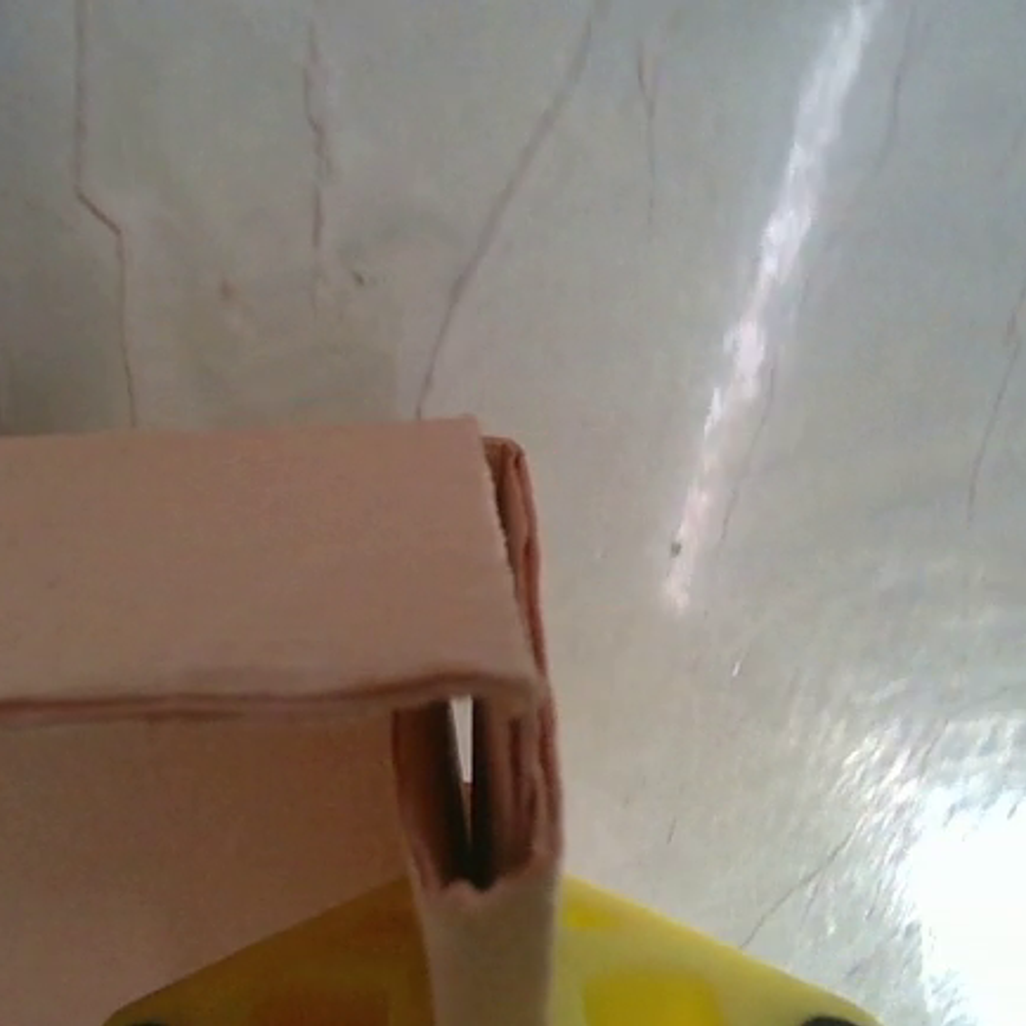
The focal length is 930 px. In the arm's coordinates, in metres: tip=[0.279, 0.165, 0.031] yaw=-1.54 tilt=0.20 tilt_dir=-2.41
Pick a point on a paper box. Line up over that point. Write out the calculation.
Paper box: at (86, 710)
Going straight down, the gripper lands at: (456, 770)
Error right in the image: about -0.023 m
Error up in the image: about 0.049 m
Image right, in the arm's axes = (cos(yaw), sin(yaw)) = (cos(-1.54), sin(-1.54)) = (0.031, -1.000)
Image up, in the arm's axes = (-sin(yaw), cos(yaw)) = (1.000, 0.031)
Move = error right * image right + error up * image up = -0.023 * (0.031, -1.000) + 0.049 * (1.000, 0.031) = (0.048, 0.025) m
New position = tip + move = (0.279, 0.165) + (0.048, 0.025) = (0.327, 0.190) m
Distance to move = sqrt(0.048^2 + 0.025^2) = 0.054 m
Lined up before moving (within 0.02 m)? 0.054 >= 0.02, so no
